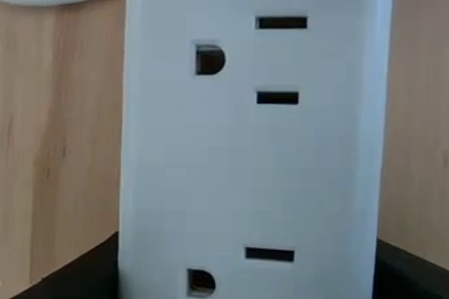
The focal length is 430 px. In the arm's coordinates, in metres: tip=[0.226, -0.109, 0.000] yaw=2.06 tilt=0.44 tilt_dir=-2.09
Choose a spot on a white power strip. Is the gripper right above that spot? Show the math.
White power strip: at (253, 173)
Where the gripper would land: (229, 252)
Offset right in the image ≈ 0.009 m
Offset up in the image ≈ 0.020 m
Image right, in the arm's axes = (cos(yaw), sin(yaw)) = (cos(2.06), sin(2.06)) = (-0.470, 0.883)
Image up, in the arm's axes = (-sin(yaw), cos(yaw)) = (-0.883, -0.470)
Move = offset right × image right + offset up × image up = 0.009 × (-0.470, 0.883) + 0.020 × (-0.883, -0.470) = (-0.022, -0.001) m
Goal = tip + move = (0.226, -0.109) + (-0.022, -0.001) = (0.204, -0.110) m
Length of the move = √((-0.022)² + (-0.001)²) = 0.022 m
Lined up (within 0.02 m)? 0.022 ≥ 0.02, so no
